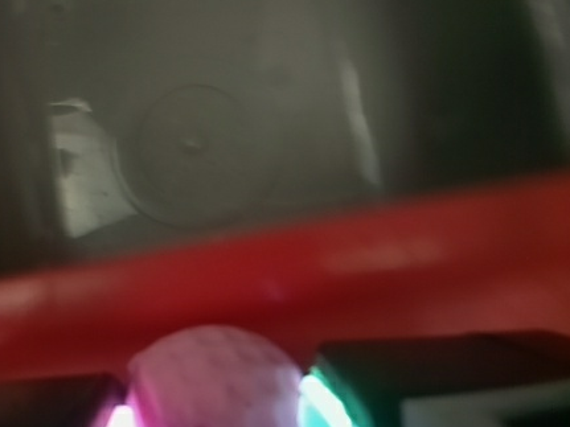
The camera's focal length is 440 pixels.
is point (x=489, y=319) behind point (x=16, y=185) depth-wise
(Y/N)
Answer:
N.
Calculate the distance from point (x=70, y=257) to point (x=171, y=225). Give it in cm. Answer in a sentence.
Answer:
The straight-line distance between point (x=70, y=257) and point (x=171, y=225) is 3.5 cm.
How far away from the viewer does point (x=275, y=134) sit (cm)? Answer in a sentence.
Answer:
The camera depth at point (x=275, y=134) is 14.9 cm.
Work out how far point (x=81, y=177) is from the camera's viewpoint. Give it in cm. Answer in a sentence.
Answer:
From the viewpoint of this photo, point (x=81, y=177) is 14.0 cm away.
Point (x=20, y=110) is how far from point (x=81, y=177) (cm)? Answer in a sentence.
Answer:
The distance separating point (x=81, y=177) and point (x=20, y=110) is roughly 3.2 cm.
